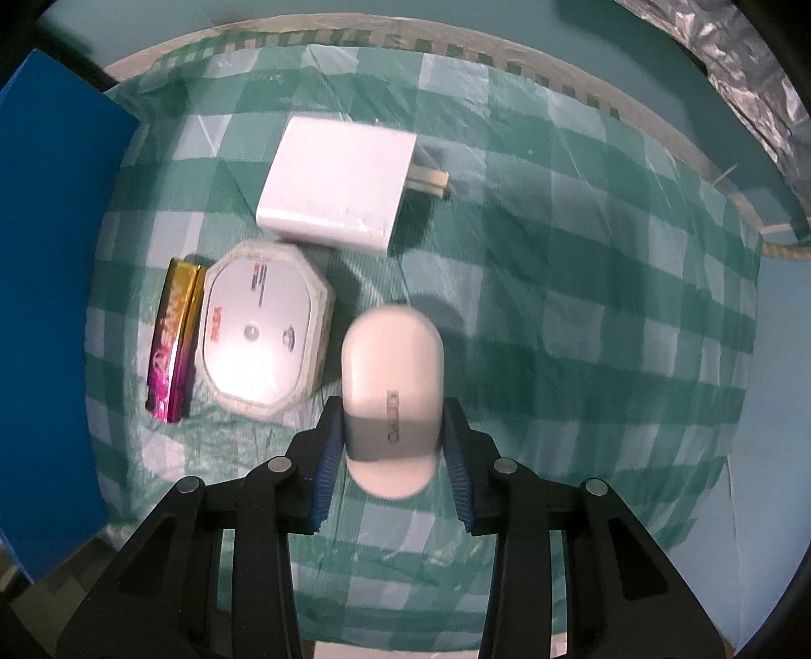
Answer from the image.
Query: If you average the pixel positions of the gold-and-pink foil pack and the white plug charger, is the result to the left or right of the white plug charger?
Result: Left.
Query: Is it accurate to tell a viewer of this photo that the gold-and-pink foil pack sits on the right side of the white plug charger?
Result: No.
